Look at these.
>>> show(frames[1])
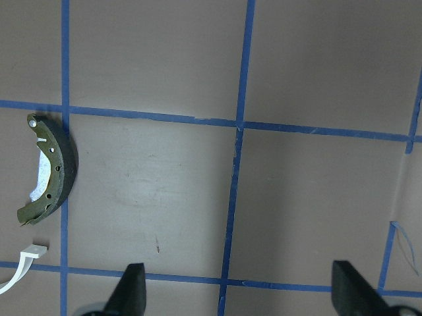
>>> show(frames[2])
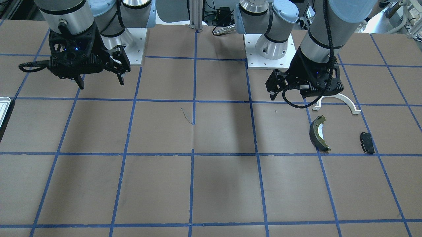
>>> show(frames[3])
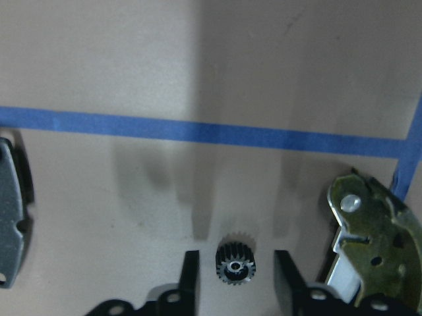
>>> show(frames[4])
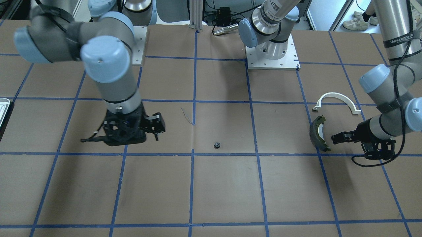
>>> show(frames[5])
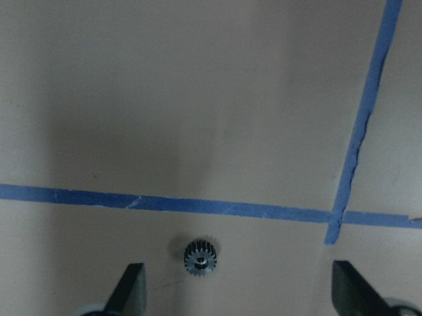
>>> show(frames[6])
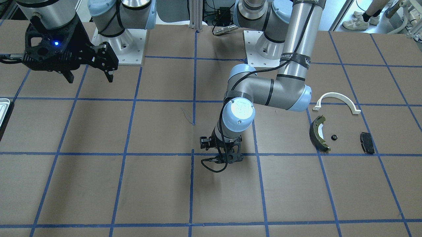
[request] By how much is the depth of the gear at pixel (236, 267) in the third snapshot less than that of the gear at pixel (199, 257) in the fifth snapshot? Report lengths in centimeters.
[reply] 3.4cm.
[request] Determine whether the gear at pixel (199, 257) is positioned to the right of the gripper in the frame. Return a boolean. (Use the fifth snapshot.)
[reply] False
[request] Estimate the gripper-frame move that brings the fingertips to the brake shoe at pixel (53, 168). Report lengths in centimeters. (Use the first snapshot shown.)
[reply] 22.9cm left, 1.7cm up, 25.4cm forward.
